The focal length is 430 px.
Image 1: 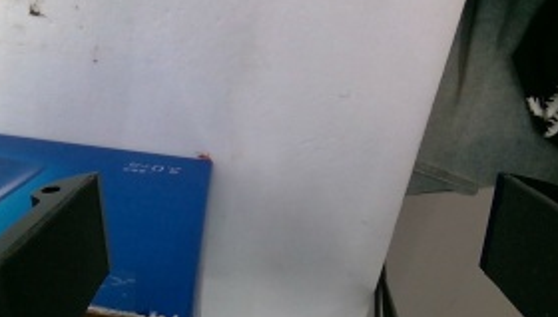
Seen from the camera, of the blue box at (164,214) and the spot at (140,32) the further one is the spot at (140,32).
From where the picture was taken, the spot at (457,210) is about 1199 millimeters away.
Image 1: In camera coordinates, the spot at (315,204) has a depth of 320 millimeters.
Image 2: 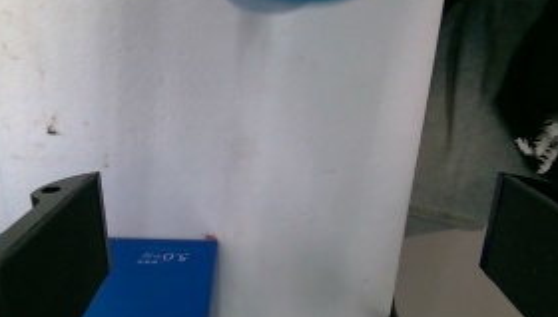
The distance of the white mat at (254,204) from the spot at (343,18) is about 143 millimeters.
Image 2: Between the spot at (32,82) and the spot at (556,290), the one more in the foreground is the spot at (556,290).
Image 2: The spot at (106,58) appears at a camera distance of 285 millimeters.
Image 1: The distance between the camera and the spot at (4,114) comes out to 276 millimeters.
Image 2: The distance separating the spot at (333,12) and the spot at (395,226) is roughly 163 millimeters.
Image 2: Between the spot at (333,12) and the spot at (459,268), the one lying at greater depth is the spot at (459,268).
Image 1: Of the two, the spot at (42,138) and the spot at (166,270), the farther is the spot at (42,138).
